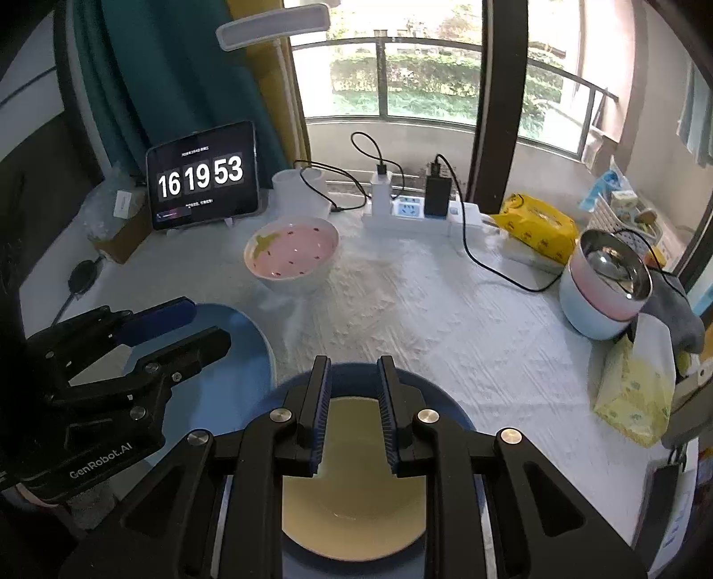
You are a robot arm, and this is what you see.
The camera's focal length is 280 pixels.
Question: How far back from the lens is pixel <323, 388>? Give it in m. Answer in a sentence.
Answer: That's 0.096 m.

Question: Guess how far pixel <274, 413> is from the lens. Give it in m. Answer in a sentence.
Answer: It's about 0.079 m away.

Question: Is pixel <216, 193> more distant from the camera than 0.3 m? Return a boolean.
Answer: true

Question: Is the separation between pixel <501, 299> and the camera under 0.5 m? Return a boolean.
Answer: true

